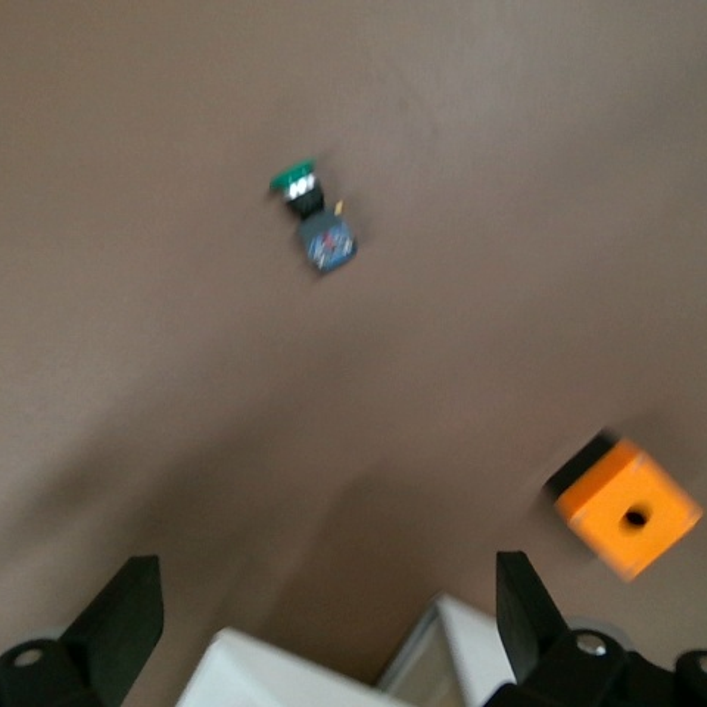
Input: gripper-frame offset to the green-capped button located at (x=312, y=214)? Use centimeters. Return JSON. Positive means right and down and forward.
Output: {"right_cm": -2.7, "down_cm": -13.4, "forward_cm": 28.2}
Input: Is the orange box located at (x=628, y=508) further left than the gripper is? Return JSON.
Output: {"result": false}
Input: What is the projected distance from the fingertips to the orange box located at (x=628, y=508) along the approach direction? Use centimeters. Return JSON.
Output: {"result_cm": 27.4}
